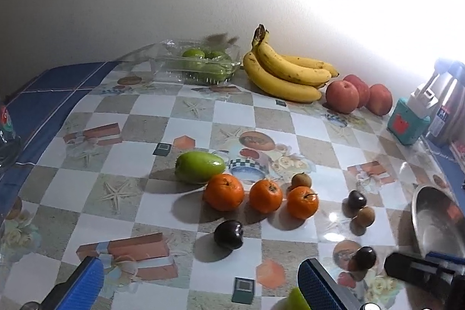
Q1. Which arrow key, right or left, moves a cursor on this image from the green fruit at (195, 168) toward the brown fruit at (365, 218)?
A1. right

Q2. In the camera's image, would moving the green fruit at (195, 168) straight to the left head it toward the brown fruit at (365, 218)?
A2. no

